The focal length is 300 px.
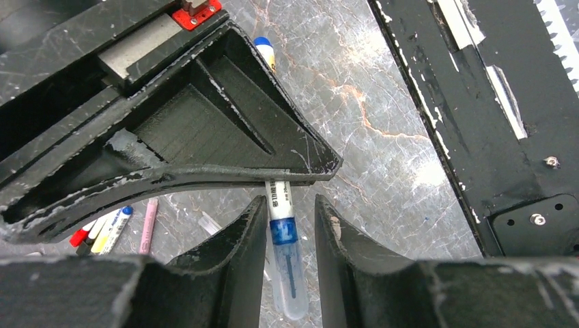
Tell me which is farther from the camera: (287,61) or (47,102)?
(287,61)

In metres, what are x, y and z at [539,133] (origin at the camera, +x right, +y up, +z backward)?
(0.220, 0.028, -0.262)

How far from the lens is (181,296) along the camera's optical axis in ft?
0.148

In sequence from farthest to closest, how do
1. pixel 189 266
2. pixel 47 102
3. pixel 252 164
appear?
pixel 252 164, pixel 47 102, pixel 189 266

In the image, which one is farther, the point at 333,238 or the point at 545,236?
the point at 545,236

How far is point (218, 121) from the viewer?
0.398 ft

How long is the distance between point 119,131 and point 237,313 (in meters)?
0.070

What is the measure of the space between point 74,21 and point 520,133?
325 millimetres

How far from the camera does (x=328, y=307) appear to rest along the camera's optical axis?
0.091 metres

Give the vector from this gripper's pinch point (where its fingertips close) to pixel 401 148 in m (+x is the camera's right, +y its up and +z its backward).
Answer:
(0.110, 0.035, -0.145)

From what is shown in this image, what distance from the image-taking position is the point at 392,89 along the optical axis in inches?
11.43

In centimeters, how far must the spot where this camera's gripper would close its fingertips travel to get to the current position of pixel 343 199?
17.4

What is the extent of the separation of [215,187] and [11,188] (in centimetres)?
6.9

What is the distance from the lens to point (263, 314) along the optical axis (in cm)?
35.3

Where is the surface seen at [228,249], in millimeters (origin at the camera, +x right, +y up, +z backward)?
(-19, -24, -83)

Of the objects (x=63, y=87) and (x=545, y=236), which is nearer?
(x=63, y=87)

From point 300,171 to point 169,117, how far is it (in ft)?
0.194

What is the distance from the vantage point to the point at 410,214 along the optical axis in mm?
300

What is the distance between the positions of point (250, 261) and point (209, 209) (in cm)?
27.8

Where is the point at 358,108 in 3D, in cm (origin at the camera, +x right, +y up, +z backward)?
(6.6, 5.7, -30.0)

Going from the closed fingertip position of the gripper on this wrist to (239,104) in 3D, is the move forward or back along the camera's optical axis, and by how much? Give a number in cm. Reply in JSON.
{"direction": "back", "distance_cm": 2.3}

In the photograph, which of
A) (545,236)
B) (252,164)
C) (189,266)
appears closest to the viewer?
(189,266)

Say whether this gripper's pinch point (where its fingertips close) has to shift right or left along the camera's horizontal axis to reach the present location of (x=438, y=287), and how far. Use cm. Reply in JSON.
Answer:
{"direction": "right", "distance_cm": 1.8}

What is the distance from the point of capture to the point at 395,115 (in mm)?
292

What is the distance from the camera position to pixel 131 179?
3.66 inches

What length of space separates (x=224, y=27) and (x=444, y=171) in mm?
253

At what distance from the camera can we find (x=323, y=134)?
1.018 feet
